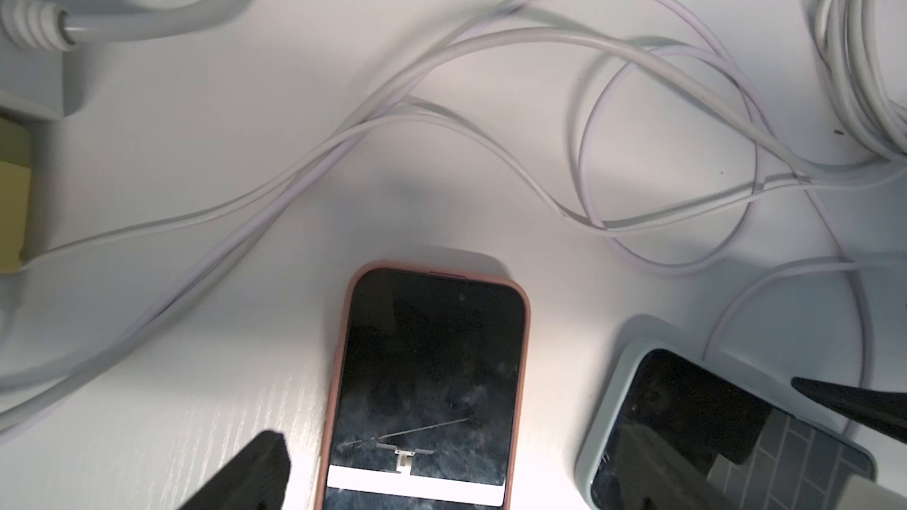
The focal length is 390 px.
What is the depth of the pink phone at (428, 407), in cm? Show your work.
Actual size ≈ 7.2 cm
Edges: (329, 396), (518, 418)
Apparent size = √((518 - 329)² + (418 - 396)²) = 190 px
Depth = focal length × actual size / apparent size = 390 × 7.2 / 190 = 14.8 cm
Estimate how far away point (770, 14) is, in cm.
20.9
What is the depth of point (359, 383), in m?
0.139
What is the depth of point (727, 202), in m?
0.194
